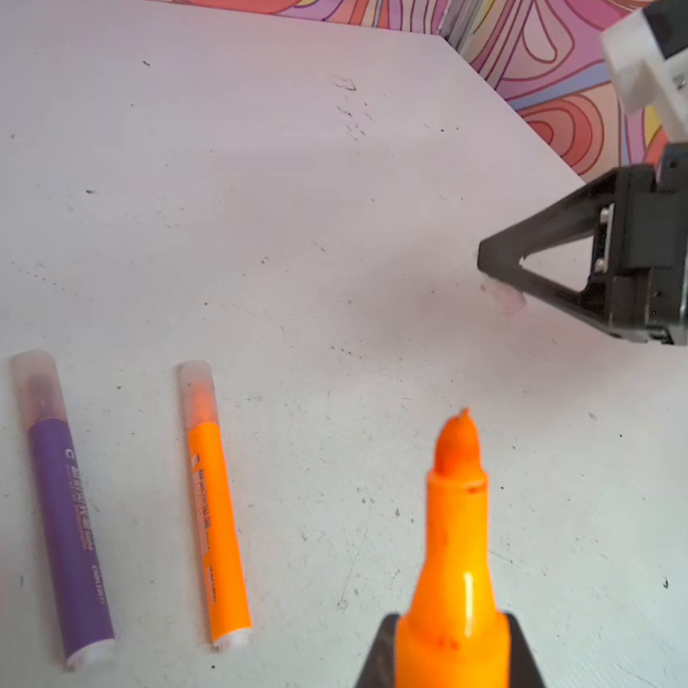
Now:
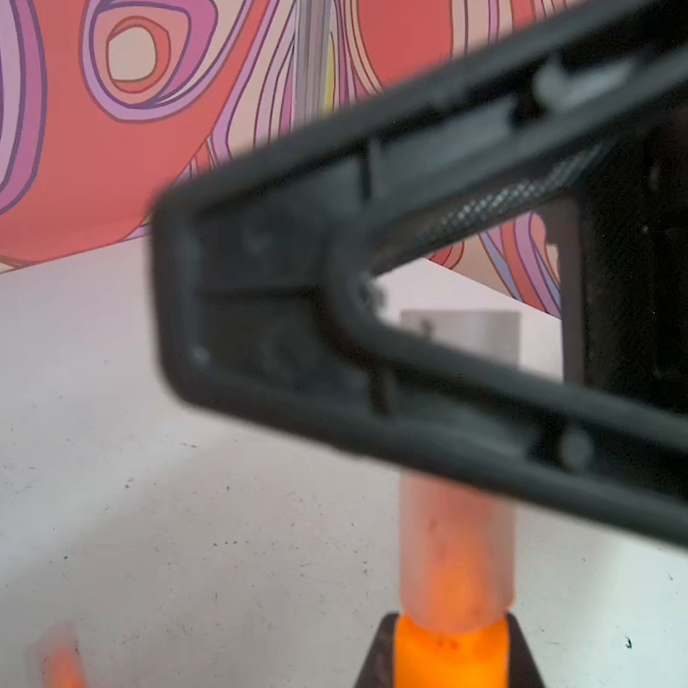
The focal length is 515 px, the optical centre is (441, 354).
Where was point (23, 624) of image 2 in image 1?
[167, 346]
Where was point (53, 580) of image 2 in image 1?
[193, 319]
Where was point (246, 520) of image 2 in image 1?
[360, 338]
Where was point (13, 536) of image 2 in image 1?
[162, 266]
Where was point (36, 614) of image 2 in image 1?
[178, 343]
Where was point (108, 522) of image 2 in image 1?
[243, 288]
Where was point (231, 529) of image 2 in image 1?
[347, 340]
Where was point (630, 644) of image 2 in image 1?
[667, 585]
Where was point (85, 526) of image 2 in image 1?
[223, 283]
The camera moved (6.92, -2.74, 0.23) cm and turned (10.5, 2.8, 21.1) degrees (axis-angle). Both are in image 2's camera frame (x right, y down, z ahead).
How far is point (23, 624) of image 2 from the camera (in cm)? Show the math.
Same point in image 1: (167, 346)
Lens distortion: small, but non-square pixels can throw off triangulation
Estimated depth: about 26.6 cm
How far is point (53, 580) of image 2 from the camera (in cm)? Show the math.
Same point in image 1: (193, 319)
Lens distortion: small, but non-square pixels can throw off triangulation
Estimated depth: about 28.6 cm
